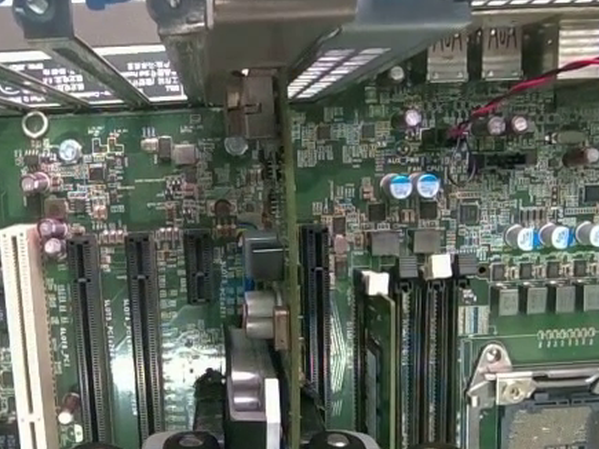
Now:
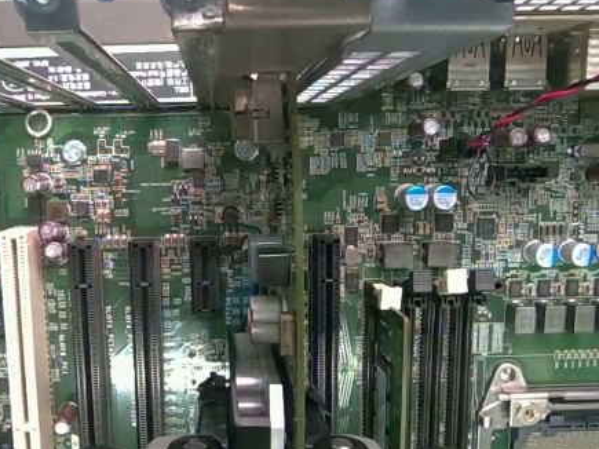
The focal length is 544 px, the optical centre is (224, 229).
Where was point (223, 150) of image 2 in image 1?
[214, 146]
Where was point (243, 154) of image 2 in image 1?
[232, 149]
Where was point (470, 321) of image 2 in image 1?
[455, 304]
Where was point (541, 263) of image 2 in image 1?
[523, 247]
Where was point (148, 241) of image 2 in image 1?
[143, 236]
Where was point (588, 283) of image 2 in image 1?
[568, 264]
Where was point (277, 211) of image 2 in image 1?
[271, 207]
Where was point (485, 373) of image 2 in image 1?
[472, 355]
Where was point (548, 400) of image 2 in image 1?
[533, 378]
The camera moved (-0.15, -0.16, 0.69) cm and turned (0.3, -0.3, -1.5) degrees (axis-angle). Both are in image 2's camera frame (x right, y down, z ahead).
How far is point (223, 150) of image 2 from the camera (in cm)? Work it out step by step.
In image 1: (214, 146)
Lens distortion: small
Corrected for the turn = (214, 146) rotated by (-0.3, 0.3, 1.5) degrees = (219, 149)
Parallax in x = 219 − 223 = -4 px, too small to triangulate
Depth by eye ≈ 18.4 cm
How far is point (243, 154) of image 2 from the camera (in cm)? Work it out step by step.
In image 1: (232, 149)
Lens distortion: small
Corrected for the turn = (232, 149) rotated by (-0.3, 0.3, 1.5) degrees = (237, 152)
Parallax in x = 237 − 243 = -6 px, too small to triangulate
Depth by eye ≈ 18.3 cm
